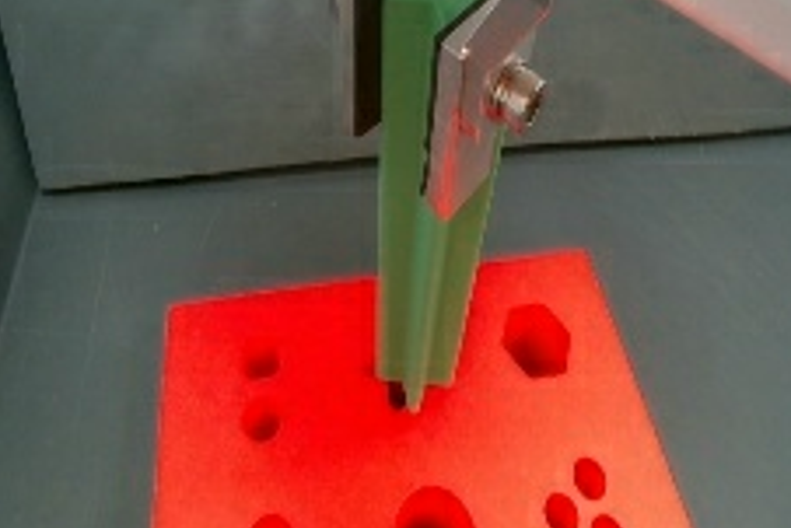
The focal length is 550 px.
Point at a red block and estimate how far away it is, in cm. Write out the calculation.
Location: (544, 477)
Opposite edges: (159, 473), (670, 473)
Size in the image = 670 - 159 = 511 px
True size ≈ 23.1 cm
Distance from the camera = focal length * true size / size in the image = 550 * 23.1 / 511 = 24.9 cm
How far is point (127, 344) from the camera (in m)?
0.328
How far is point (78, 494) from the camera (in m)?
0.284
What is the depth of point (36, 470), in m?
0.289
